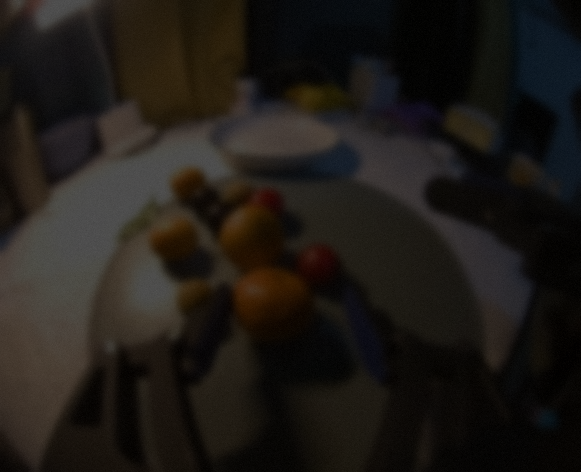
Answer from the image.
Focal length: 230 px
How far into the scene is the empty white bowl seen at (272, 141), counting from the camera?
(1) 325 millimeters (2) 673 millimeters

(1)

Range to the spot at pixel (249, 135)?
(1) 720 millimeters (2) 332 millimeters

(2)

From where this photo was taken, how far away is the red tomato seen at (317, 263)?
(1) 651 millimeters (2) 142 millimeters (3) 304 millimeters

(2)

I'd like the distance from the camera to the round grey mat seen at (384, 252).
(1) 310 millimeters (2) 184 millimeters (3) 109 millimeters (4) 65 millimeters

(2)

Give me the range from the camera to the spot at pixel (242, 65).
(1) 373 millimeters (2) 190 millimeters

(1)

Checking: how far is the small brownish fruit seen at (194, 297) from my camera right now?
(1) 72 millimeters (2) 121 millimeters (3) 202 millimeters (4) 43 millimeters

(2)

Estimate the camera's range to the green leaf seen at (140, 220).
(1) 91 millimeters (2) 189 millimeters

(2)

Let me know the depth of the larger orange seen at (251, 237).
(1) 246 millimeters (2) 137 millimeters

(2)

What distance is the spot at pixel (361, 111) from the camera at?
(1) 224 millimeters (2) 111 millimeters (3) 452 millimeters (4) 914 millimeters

(3)

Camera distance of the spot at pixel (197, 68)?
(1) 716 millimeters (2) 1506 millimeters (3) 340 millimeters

(3)

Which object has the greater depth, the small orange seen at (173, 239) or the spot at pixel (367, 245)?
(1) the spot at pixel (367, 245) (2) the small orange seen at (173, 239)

(1)

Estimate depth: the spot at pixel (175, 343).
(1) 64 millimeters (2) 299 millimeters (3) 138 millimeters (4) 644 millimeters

(1)

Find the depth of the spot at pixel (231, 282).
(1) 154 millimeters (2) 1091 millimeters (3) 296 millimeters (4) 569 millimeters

(1)

